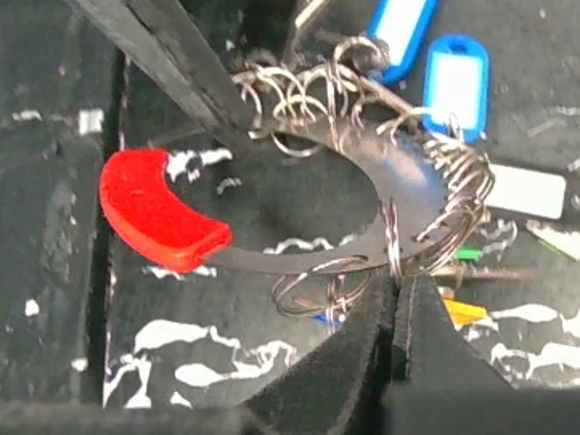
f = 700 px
[request] From the camera's viewpoint, is the surface at (497, 297) closer in than the surface at (449, 379)?
[A] Yes
[B] No
[reply] B
[request] how much deeper in the frame is the surface at (245, 164) than the surface at (510, 326)
[A] 0.04m
[B] 0.03m
[reply] A
[request] Tell me how far into the scene the surface at (119, 126) sits, measured from the camera.
[A] 0.20m
[B] 0.29m
[C] 0.41m
[reply] B
[request] how far away is the surface at (119, 126) from the surface at (449, 379)
[A] 0.10m
[B] 0.23m
[reply] B
[request] Depth of the surface at (521, 158) from the viewer?
[A] 0.45m
[B] 0.85m
[C] 0.23m
[D] 0.12m
[reply] C
[request] Camera distance of the surface at (474, 37)?
[A] 0.25m
[B] 0.06m
[C] 0.12m
[reply] A
